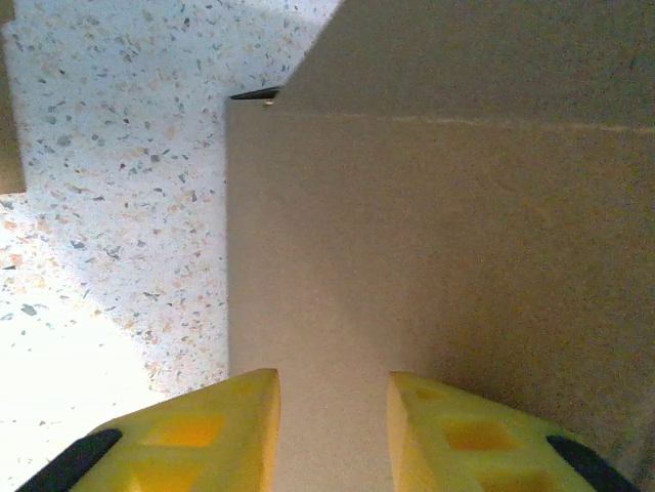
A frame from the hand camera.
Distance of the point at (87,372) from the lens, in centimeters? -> Looks like 15.2 centimeters.
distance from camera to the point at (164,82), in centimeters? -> I'd estimate 14.3 centimeters.
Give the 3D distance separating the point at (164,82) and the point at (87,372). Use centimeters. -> Estimated: 11.3 centimeters.
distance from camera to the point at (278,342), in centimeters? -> Estimated at 15.2 centimeters.
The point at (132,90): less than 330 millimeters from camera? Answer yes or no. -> yes
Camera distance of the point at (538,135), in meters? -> Depth: 0.064 meters.
